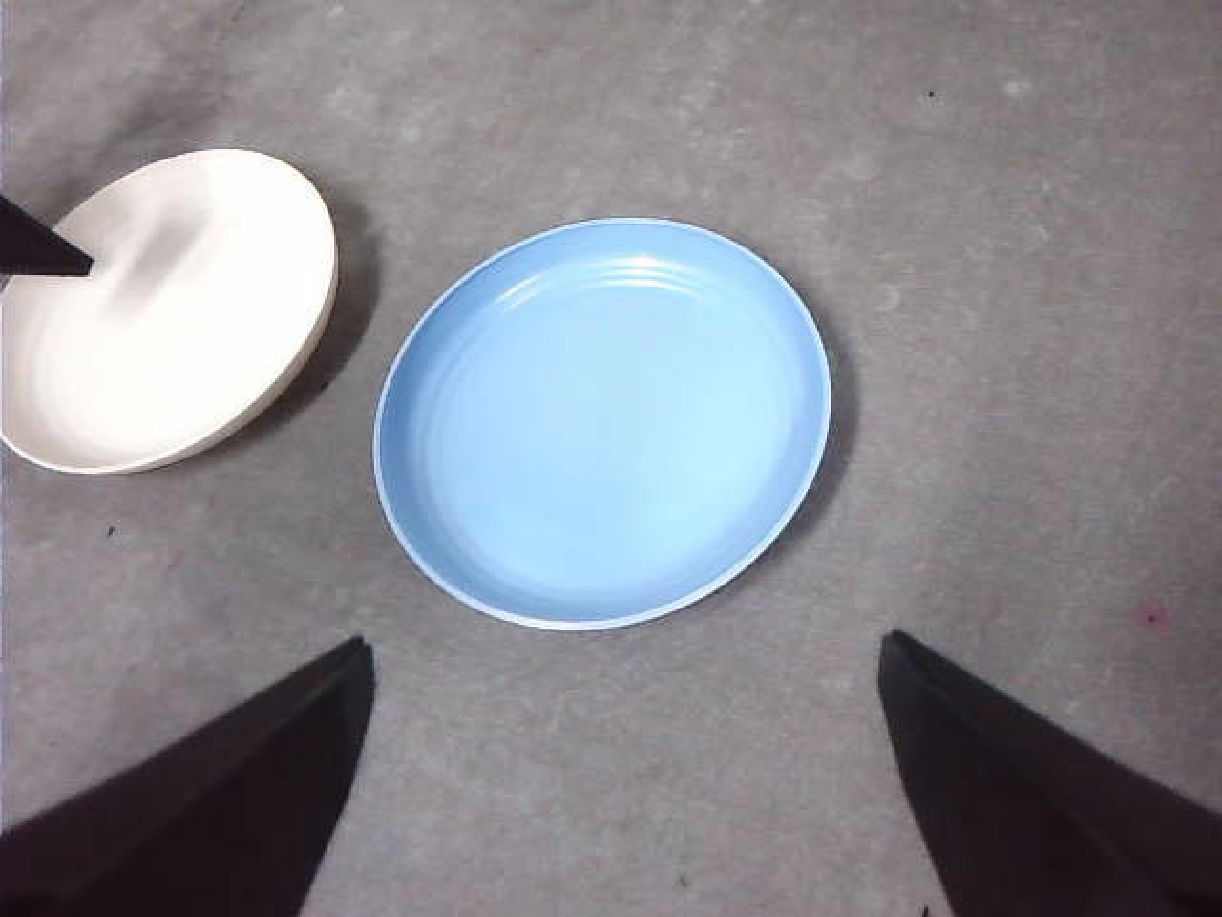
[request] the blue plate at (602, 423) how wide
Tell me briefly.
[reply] Just about 19.7 centimetres.
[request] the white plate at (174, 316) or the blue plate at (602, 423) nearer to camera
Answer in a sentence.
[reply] The blue plate is nearer the lens.
